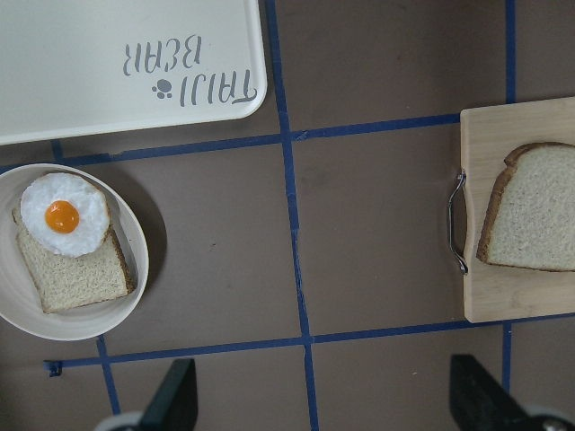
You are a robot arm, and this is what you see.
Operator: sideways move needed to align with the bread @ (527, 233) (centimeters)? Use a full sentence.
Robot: The side offset from the fingertips to the bread @ (527, 233) works out to 24.1 centimeters to the right.
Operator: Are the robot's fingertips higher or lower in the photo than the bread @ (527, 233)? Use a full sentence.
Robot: The robot's fingertips are lower in the photo.
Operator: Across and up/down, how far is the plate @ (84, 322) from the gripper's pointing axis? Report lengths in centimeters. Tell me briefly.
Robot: It's 24.6 centimeters to the left and 9.9 centimeters down.
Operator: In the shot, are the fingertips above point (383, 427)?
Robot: Yes.
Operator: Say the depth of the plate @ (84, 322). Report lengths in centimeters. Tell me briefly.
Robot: The depth of the plate @ (84, 322) is 47.5 centimeters.
